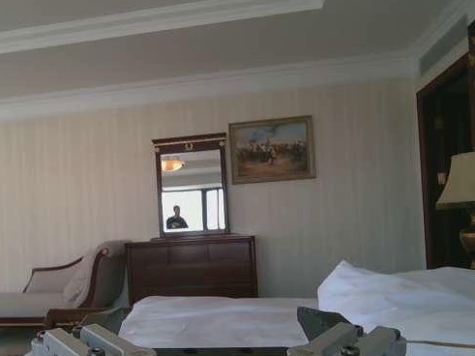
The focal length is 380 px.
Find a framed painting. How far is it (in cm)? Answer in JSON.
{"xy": [269, 149], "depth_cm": 367.2}
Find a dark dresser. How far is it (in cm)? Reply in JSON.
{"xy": [209, 265], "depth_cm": 329.4}
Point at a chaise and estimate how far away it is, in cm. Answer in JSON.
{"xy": [60, 294], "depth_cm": 360.1}
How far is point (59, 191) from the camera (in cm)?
400.7
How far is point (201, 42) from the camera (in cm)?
307.0
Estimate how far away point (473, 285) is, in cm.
74.7
